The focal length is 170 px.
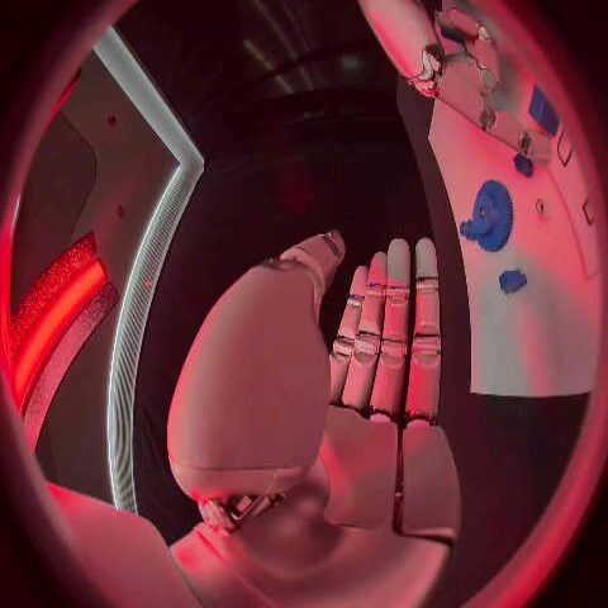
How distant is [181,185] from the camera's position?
4.145 feet

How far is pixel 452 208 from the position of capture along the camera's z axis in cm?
19.3

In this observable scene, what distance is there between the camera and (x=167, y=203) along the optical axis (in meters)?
1.16

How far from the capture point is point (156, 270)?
1.08 m

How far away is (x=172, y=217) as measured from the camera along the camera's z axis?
1.20 meters
